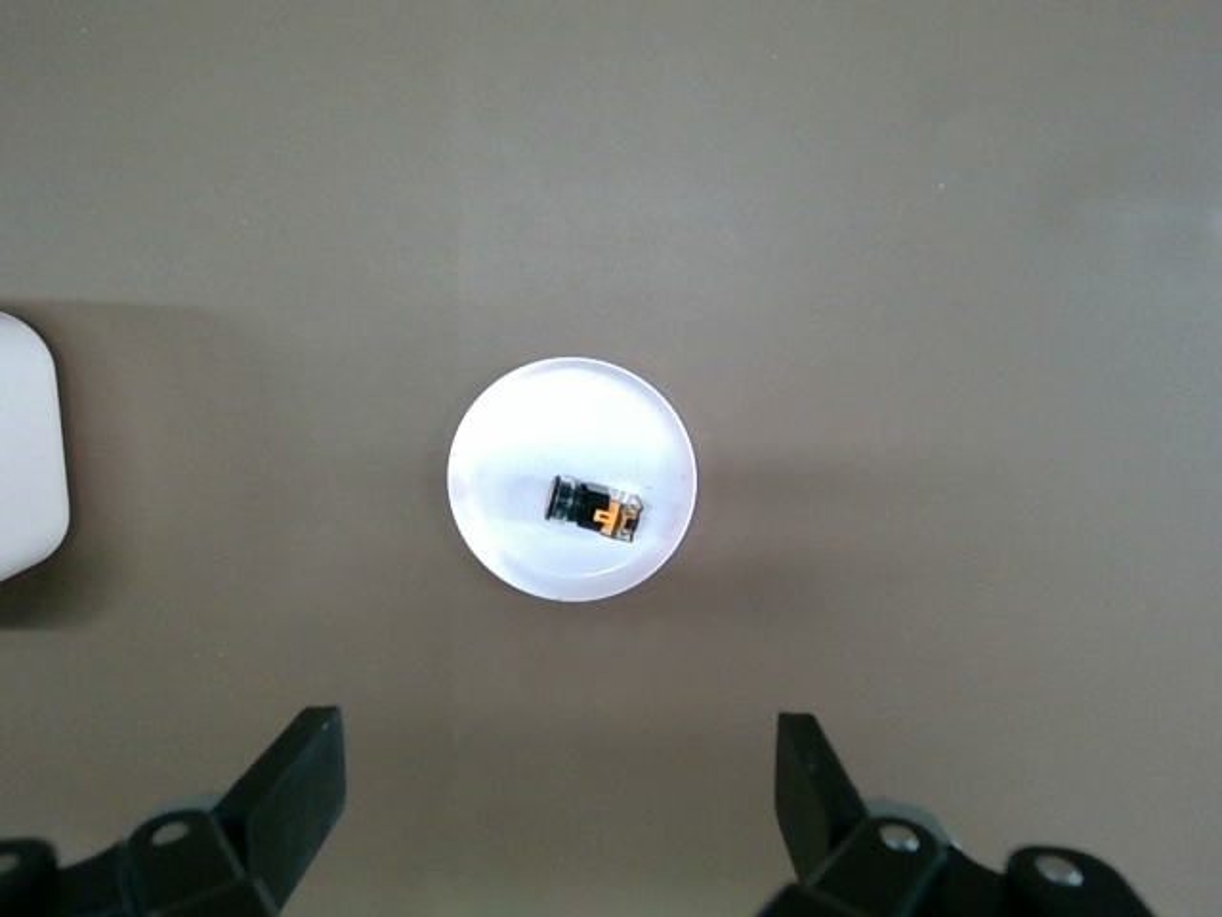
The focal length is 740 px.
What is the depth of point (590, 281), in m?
0.539
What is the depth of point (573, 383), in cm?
54.8
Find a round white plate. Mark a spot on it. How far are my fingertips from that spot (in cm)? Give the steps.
Where the fingertips would meet: at (567, 731), depth ≈ 16.4 cm
Round white plate: at (569, 415), depth ≈ 55.5 cm
Forward = object depth − fingertip depth = 55.5 − 16.4 = 39.1 cm
Right of the fingertips ≈ -2.4 cm
Down from the fingertips ≈ -9.5 cm
Straight-line distance = √(forward² + right² + down²) = √(39.1² + (-2.4)² + (-9.5)²) = 40.3 cm
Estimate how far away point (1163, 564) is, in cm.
57.3
